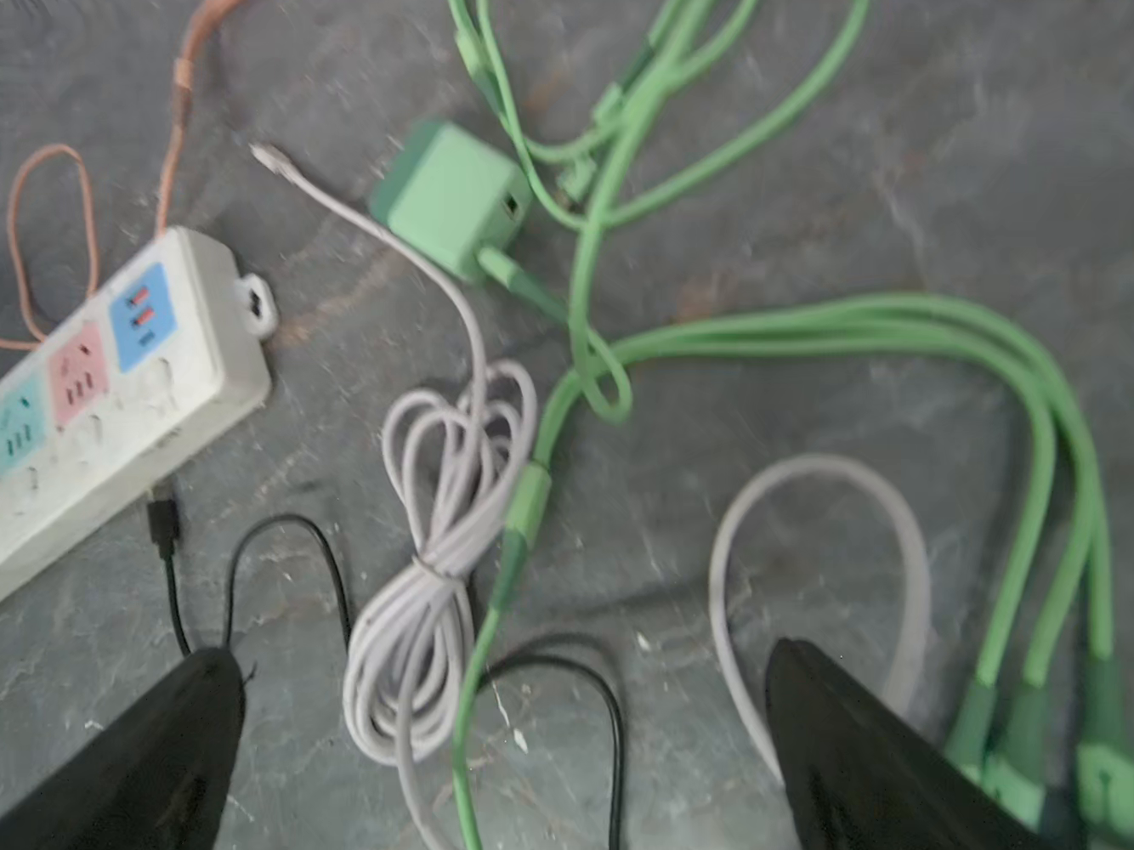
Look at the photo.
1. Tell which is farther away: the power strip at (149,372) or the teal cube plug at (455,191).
The power strip.
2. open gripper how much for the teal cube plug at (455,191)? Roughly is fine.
~0.05 metres.
